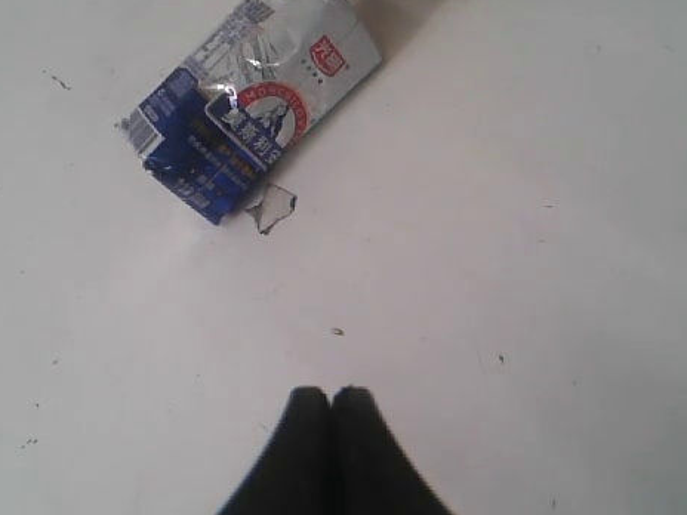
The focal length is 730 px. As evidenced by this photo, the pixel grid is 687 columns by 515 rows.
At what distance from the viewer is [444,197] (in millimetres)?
259

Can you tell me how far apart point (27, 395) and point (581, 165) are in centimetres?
24.9

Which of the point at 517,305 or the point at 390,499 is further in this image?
the point at 517,305

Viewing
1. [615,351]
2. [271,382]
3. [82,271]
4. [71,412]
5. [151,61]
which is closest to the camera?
[615,351]

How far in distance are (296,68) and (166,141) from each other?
0.186ft

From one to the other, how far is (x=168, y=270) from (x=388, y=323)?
0.375 feet

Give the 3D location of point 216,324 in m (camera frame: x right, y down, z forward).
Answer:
(-0.050, 0.026, 0.284)

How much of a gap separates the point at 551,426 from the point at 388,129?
0.436ft

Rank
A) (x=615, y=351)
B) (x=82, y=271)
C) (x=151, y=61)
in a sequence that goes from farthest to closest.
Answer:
(x=151, y=61) → (x=82, y=271) → (x=615, y=351)

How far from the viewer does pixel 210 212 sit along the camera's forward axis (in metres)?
0.297

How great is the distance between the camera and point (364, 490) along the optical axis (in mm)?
85

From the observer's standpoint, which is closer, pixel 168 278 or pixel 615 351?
pixel 615 351

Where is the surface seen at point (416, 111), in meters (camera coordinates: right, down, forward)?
(0.028, -0.057, 0.284)

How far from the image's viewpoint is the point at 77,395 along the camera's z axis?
0.999 ft

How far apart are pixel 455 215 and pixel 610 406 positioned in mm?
83

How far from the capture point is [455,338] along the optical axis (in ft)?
0.759

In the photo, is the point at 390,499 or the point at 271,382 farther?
the point at 271,382

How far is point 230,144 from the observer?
28.1 centimetres

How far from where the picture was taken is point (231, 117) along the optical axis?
0.276m

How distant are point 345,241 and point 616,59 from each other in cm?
11.2

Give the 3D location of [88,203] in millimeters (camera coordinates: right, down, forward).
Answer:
(-129, -27, 366)

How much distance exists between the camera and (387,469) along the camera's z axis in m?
0.090

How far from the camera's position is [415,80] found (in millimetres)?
291
